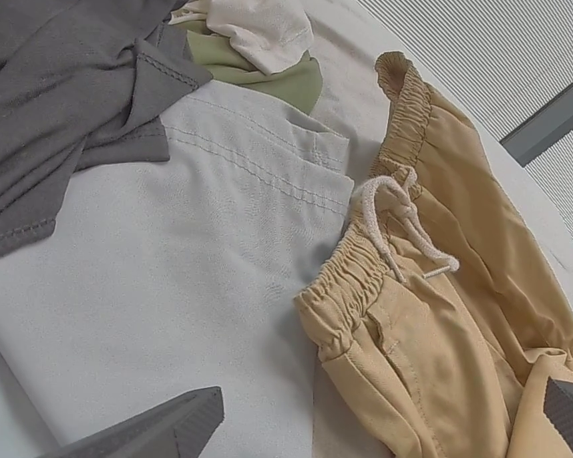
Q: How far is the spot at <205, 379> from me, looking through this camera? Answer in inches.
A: 4.4 inches
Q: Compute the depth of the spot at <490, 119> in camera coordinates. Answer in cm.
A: 125.2 centimeters
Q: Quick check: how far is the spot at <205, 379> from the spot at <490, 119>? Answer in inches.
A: 60.2 inches
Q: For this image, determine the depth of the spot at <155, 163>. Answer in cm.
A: 14.0 centimeters
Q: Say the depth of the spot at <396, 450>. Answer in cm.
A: 12.9 centimeters
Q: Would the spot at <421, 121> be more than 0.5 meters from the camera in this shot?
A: nope
